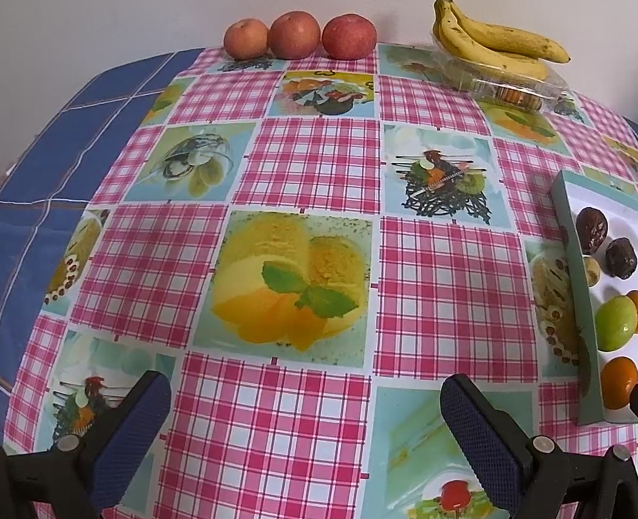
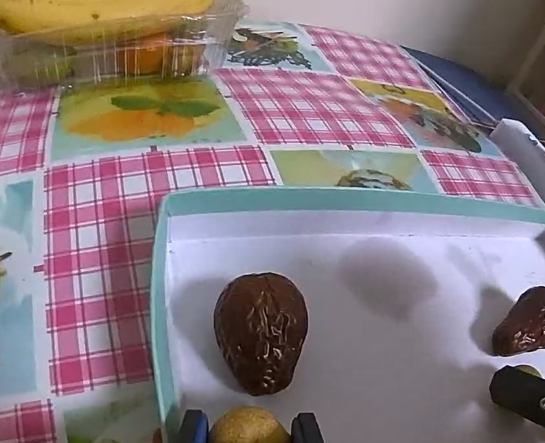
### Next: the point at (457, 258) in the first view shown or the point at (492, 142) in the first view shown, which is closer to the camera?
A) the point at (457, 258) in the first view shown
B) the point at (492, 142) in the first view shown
A

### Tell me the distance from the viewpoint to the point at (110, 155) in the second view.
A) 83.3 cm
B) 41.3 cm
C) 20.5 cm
C

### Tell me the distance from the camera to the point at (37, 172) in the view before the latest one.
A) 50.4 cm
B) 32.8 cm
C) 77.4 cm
B

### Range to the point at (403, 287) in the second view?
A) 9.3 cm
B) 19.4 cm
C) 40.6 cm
B

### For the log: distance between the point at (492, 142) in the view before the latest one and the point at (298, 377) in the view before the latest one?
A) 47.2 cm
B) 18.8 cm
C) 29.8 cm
C

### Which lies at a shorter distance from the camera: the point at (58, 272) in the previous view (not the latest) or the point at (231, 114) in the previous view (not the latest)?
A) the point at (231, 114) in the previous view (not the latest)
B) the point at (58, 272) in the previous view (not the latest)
B

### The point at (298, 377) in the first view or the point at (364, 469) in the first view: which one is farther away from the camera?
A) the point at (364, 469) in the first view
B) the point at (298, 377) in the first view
B

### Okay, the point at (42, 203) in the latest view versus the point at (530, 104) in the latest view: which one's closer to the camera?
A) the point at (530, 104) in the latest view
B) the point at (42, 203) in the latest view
B

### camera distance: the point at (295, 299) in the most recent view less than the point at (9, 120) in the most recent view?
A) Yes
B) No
A

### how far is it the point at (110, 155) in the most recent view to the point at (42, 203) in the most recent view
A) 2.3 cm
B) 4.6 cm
B

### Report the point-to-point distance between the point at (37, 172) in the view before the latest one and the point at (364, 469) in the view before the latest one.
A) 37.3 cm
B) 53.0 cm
B

